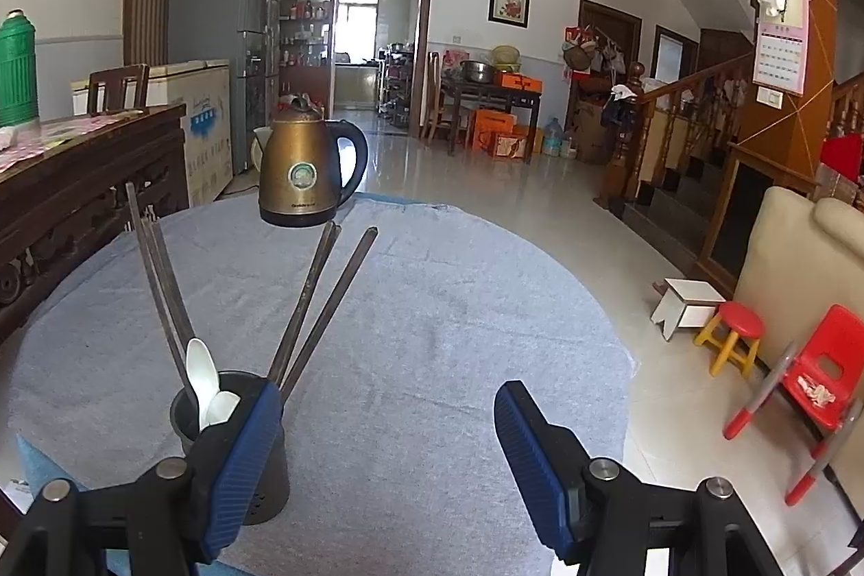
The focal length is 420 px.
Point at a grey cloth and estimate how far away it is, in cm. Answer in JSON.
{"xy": [404, 522], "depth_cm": 29.4}
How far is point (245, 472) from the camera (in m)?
0.083
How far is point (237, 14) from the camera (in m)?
2.439
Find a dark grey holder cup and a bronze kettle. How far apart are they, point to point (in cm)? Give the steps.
Dark grey holder cup: pixel (271, 494), depth ≈ 27.5 cm
Bronze kettle: pixel (301, 190), depth ≈ 74.3 cm
Difference across the image ≈ 32.0 cm
Depth difference = 74.3 − 27.5 = 46.8 cm
Straight-line distance = √(difference across the image² + depth difference²) = √(32.0² + 46.8²) = 56.7 cm
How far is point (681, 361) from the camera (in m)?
1.407
